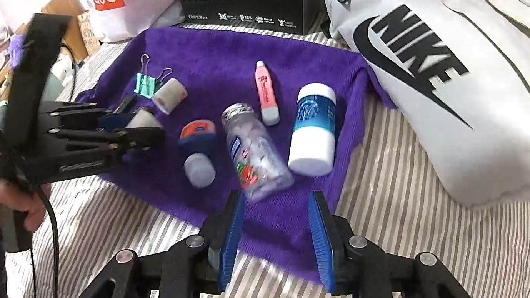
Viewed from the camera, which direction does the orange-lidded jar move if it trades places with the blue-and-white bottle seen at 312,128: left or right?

right

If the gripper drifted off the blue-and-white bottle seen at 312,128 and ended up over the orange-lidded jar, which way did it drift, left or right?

left

